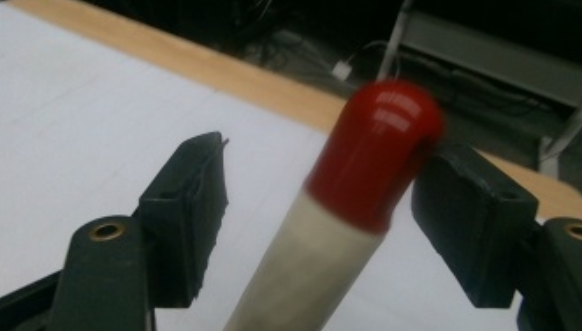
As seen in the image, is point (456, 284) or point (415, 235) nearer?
point (456, 284)

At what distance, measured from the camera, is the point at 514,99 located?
5.761ft

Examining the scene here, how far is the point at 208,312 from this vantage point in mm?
247

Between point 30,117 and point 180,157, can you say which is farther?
point 30,117

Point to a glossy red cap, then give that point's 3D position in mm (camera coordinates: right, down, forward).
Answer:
(378,150), at (18, -3, 79)

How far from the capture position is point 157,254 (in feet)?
0.240

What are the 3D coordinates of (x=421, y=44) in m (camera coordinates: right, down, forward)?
(0.530, -0.492, 1.539)

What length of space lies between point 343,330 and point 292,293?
0.174 m

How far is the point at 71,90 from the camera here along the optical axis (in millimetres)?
390

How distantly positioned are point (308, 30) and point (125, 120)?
1739 millimetres

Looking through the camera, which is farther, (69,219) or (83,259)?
(69,219)

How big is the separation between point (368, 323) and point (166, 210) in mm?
221

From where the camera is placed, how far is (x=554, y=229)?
0.069m

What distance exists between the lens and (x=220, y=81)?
0.464 meters

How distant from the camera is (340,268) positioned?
0.095 meters

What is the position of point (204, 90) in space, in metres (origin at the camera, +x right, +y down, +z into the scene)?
(-0.095, -0.082, 0.417)

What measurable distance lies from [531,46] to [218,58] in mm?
1335

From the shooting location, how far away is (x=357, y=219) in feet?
0.279
